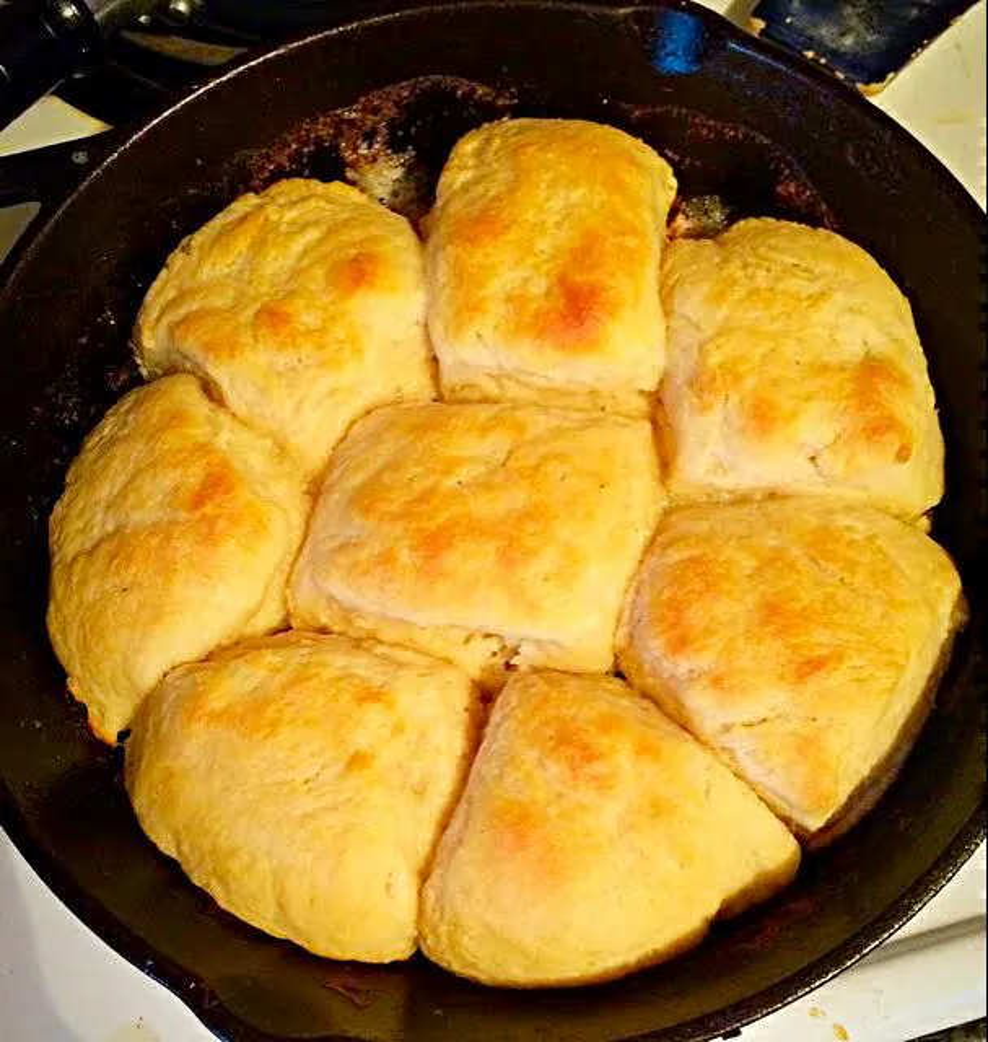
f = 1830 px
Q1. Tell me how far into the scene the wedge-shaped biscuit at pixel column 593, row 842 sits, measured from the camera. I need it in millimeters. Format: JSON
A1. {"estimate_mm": 425}

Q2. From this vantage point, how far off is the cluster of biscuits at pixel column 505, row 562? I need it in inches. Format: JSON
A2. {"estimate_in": 17.4}

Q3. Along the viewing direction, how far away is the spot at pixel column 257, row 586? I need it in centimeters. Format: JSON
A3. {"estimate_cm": 46.5}

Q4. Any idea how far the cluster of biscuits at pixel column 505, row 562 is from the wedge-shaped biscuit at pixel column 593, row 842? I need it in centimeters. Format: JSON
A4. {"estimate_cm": 7.0}

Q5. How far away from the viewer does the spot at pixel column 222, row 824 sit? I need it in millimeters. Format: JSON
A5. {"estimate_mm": 442}

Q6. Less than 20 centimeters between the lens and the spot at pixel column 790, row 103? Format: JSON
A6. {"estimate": false}

